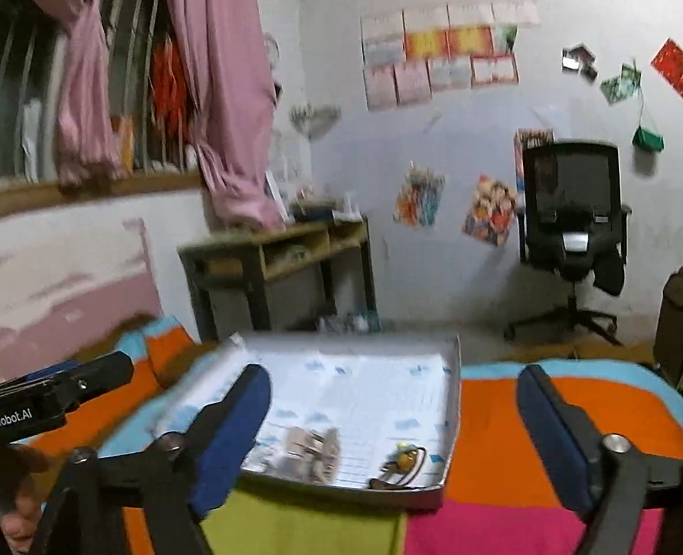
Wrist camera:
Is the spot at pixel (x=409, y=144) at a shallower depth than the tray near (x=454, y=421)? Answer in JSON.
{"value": false}
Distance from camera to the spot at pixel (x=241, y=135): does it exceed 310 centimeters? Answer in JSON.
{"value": false}
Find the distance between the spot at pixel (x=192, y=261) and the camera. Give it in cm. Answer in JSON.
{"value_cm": 130.5}
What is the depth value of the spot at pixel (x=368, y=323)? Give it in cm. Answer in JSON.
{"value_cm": 224.5}
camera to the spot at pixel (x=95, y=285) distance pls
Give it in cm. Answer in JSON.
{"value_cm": 95.1}
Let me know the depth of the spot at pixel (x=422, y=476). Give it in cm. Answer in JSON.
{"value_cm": 27.9}
